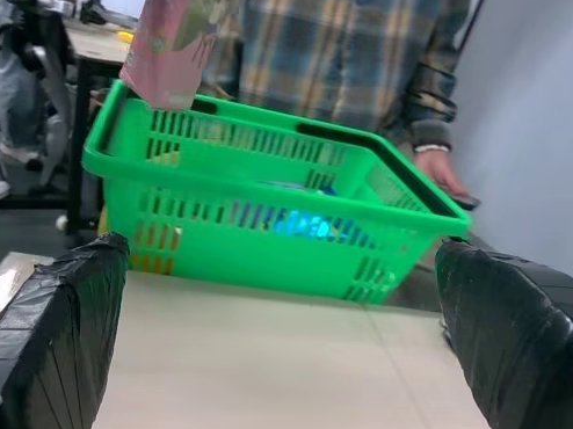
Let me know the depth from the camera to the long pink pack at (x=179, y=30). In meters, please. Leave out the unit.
0.44
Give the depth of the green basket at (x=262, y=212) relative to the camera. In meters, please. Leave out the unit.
0.48
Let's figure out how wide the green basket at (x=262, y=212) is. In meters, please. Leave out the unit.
0.38
